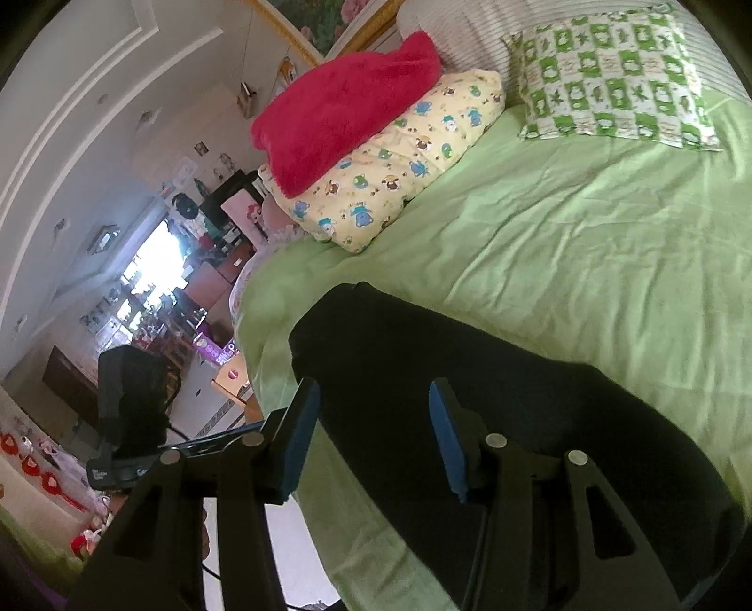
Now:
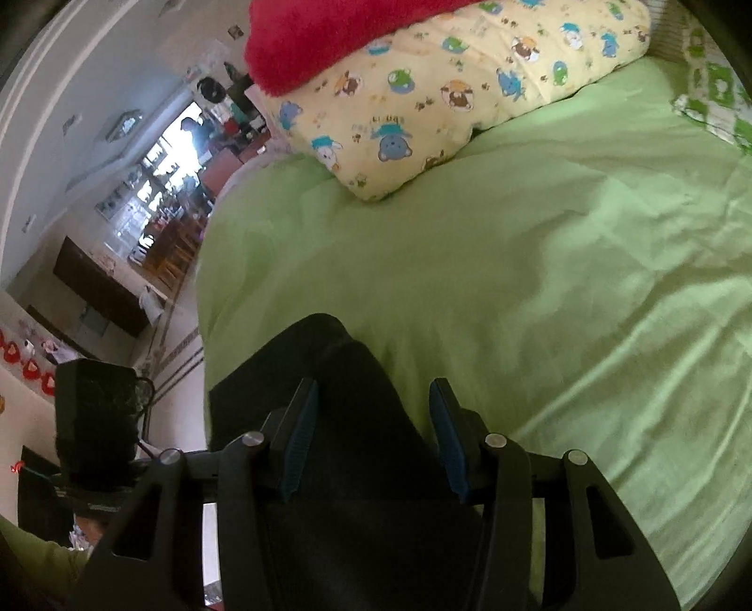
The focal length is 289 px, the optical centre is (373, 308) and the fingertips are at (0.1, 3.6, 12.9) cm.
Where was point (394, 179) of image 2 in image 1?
[366, 236]
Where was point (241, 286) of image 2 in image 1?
[280, 318]
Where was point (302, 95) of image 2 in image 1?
[306, 196]
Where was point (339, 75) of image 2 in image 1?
[326, 183]
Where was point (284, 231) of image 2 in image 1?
[301, 280]
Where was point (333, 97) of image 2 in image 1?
[325, 196]
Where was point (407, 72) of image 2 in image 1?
[363, 175]
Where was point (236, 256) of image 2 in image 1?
[273, 301]
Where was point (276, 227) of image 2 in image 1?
[296, 279]
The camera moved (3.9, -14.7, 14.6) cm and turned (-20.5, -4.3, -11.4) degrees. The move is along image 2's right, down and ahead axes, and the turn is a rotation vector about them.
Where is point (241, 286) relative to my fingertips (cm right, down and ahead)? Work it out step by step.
Match in image 1: (280, 318)
Lens distortion: small
Without the rotation = (280, 318) rotated by (20.5, 4.3, 11.4) degrees = (309, 195)
Parallax in y = 195 − 286 = -91 px
Pixels from centre = 195 − 308 = -113 px
Depth = (focal length × move down − pixels from centre × move ahead) / parallax = (289 × (-14.7) − (-113) × 14.6) / (-91) = (-4248.3 − (-1649.8)) / (-91) = -2598.5 / (-91) = 28.6 cm
Right of the camera ≈ -14.1 cm
Down from the camera ≈ -2.4 cm
Offset = (right, down, depth) − fingertips = (-14.1, -2.4, 28.6) − (0.1, 3.6, 12.9) = (-14.2, -6.0, 15.7) cm
Is that point where the fingertips would close? no
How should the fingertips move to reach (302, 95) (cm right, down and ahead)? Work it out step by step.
Match in image 1: (306, 196)
Lens distortion: too large to triangulate
Depth by eye ≈ 20.9 cm
Right of the camera ≈ -6.6 cm
Down from the camera ≈ -19.9 cm
Offset = (right, down, depth) − fingertips = (-6.6, -19.9, 20.9) − (0.1, 3.6, 12.9) = (-6.7, -23.5, 8.0) cm
Is that point where the fingertips would close? no
